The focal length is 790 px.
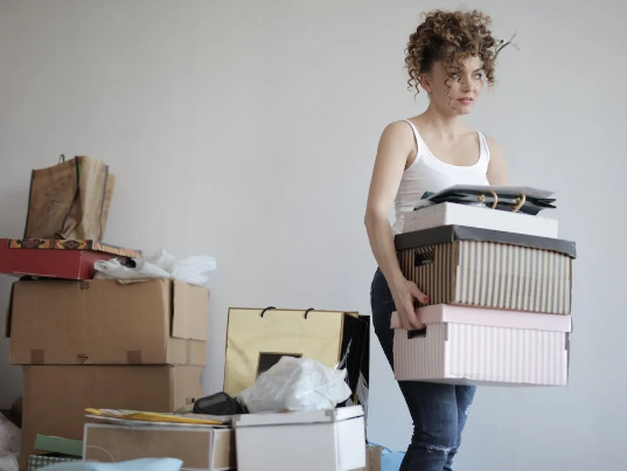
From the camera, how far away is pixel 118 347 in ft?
8.10

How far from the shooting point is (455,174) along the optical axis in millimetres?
1559

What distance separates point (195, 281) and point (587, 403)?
4.42 ft

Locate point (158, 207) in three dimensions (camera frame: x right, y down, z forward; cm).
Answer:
(-59, -11, 302)

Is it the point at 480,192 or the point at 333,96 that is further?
the point at 333,96

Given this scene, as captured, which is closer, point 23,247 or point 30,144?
point 23,247

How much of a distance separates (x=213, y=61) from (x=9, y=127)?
3.06 ft

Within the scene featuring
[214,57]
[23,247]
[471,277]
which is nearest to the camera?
[471,277]

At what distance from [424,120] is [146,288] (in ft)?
4.00

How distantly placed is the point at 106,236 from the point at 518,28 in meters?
1.71

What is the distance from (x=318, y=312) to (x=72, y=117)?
5.07 ft

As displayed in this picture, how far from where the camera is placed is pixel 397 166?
1513mm

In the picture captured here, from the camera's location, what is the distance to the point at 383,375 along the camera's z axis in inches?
106

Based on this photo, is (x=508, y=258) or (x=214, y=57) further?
(x=214, y=57)

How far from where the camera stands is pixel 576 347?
8.35 ft

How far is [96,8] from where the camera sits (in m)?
3.22

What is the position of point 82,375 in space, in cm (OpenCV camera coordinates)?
(-74, 45, 251)

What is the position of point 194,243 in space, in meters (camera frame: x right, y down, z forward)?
(-0.45, 0.03, 2.95)

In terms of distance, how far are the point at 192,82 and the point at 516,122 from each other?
1.23 metres

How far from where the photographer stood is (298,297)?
2.80 metres

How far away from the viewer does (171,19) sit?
10.2 feet

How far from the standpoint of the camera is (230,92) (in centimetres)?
299

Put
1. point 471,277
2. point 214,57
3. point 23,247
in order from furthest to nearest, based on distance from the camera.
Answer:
1. point 214,57
2. point 23,247
3. point 471,277
